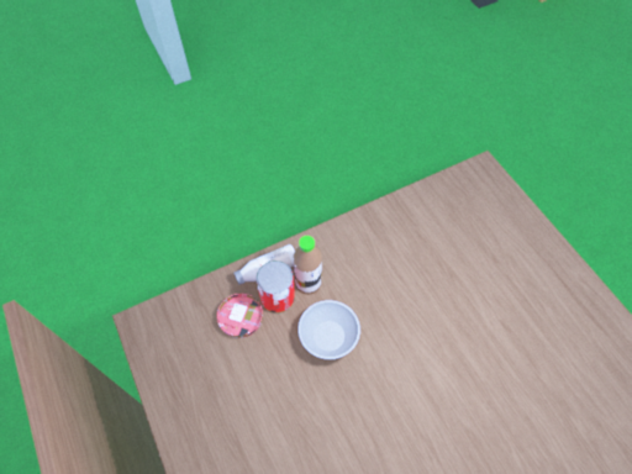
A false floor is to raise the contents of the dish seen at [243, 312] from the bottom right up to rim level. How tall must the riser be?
approx. 1.5 centimeters
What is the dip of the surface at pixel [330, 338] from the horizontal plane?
approx. 0 degrees
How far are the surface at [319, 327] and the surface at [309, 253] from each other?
approx. 18.3 centimeters
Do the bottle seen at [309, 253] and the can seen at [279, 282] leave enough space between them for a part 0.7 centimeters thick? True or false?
true
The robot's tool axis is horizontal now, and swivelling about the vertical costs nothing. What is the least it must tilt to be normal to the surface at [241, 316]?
approx. 90 degrees
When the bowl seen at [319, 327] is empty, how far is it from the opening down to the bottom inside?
approx. 4.1 centimeters
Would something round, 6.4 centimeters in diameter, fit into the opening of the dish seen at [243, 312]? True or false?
true
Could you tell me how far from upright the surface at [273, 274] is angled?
approx. 90 degrees
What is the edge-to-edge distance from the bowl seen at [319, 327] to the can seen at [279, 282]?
approx. 4.3 centimeters
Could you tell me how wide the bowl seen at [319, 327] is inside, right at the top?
approx. 11.7 centimeters
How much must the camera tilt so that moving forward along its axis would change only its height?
approx. 30 degrees
